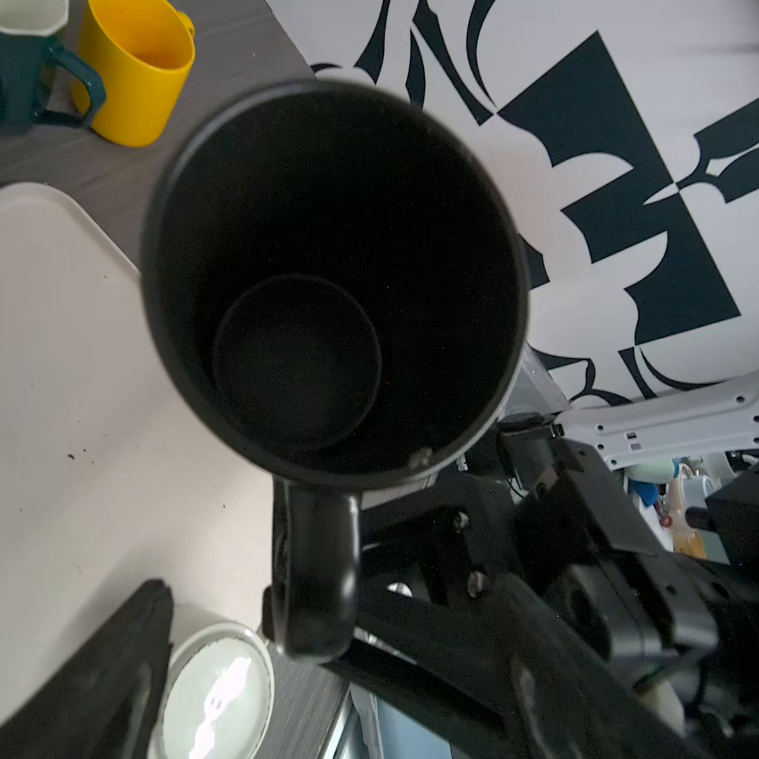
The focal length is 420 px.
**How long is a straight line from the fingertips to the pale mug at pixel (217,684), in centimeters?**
21.6cm

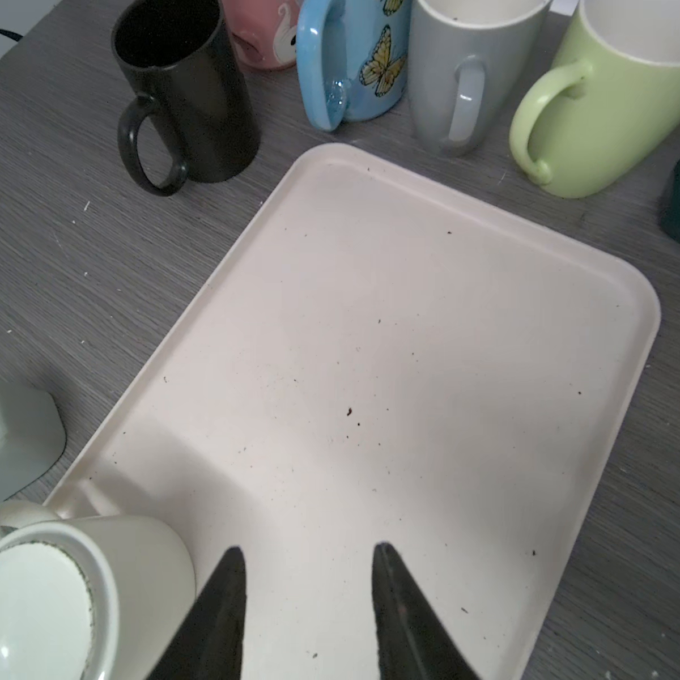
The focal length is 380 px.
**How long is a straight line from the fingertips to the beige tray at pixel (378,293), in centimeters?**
20.1cm

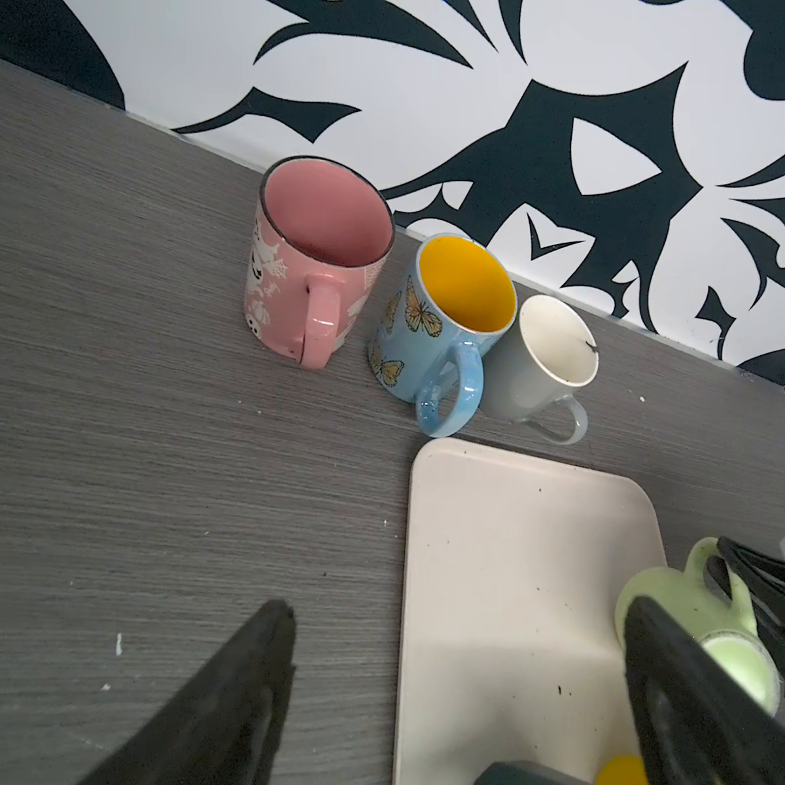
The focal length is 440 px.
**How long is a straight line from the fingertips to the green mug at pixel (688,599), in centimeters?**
29.2cm

